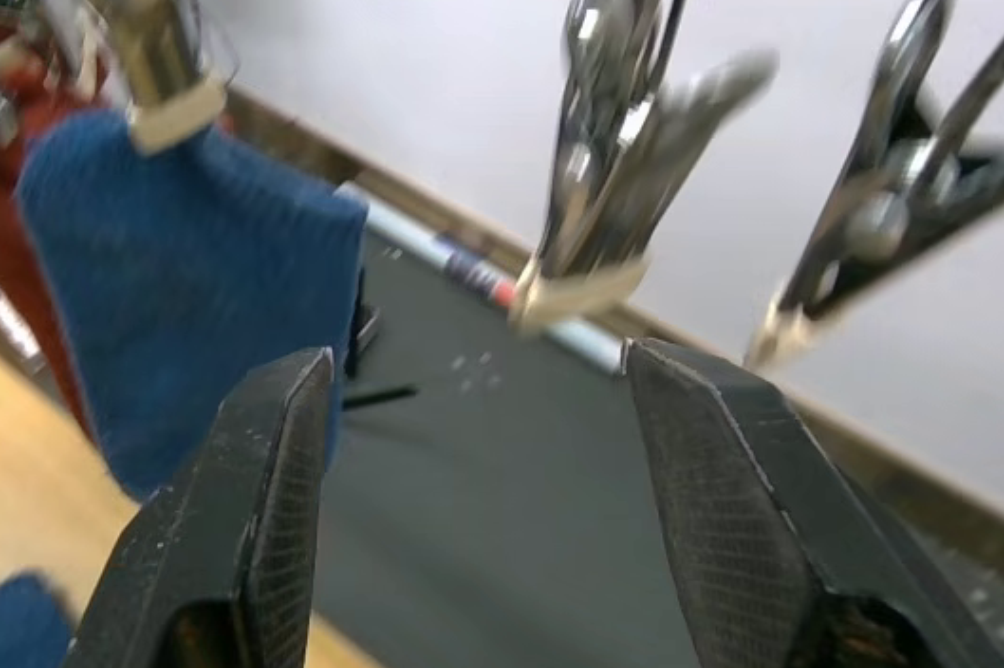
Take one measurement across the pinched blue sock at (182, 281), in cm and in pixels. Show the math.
Actual size ≈ 7.7 cm
Opposite edges: (61, 323), (363, 220)
Size in pixels = √((363 - 61)² + (323 - 220)²) = 319 px
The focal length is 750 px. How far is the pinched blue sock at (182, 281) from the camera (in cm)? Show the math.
Distance = focal length × actual size / size in pixels = 750 × 7.7 / 319 = 18.1 cm
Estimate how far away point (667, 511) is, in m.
0.09
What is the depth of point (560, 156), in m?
0.17
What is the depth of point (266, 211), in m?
0.18
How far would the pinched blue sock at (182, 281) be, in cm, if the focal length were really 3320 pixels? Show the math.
Distance = focal length × actual size / size in pixels = 3320 × 7.7 / 319 = 80.1 cm
